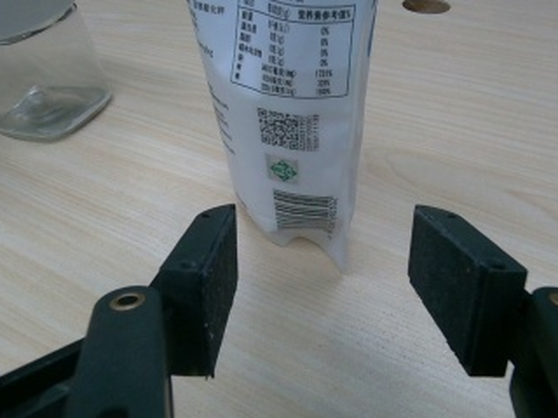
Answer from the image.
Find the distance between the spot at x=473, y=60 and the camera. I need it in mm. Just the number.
303
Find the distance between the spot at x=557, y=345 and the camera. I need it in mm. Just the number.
55
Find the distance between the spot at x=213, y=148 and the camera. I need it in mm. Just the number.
242
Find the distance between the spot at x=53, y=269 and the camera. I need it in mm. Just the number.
186
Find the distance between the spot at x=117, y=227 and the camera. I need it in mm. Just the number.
202
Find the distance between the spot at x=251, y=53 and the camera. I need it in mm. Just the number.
116
